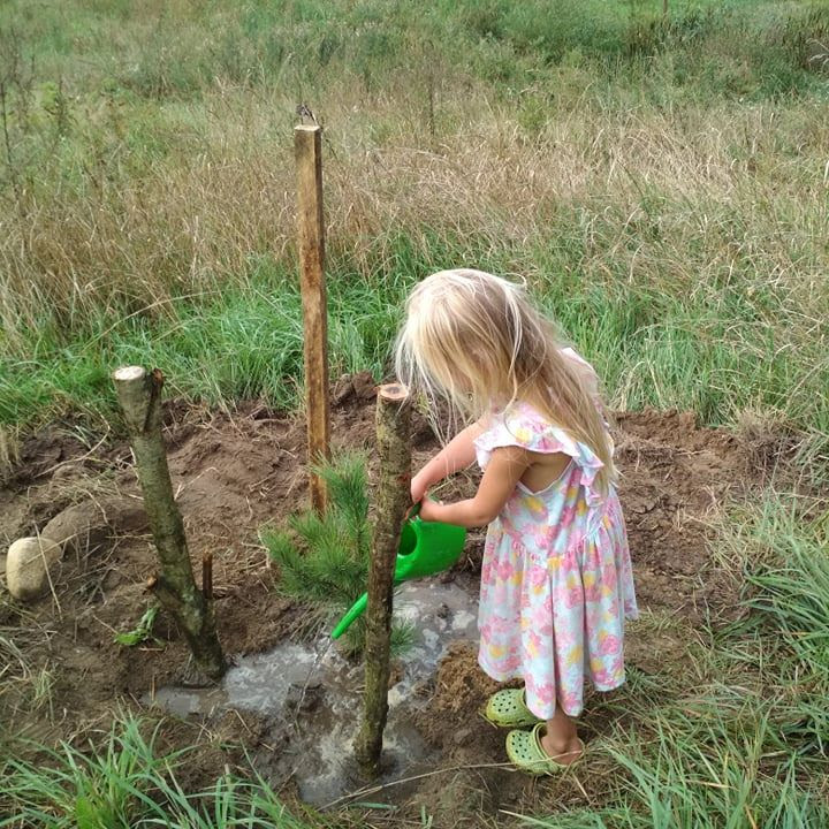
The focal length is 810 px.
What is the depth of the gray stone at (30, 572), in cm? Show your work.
Edge pixels: (31, 536), (31, 598)
Actual span ≈ 18.6 cm
Span in the image = 598 - 536 = 62 px
Distance = focal length * actual span / span in the image = 810 * 18.6 / 62 = 243.0 cm
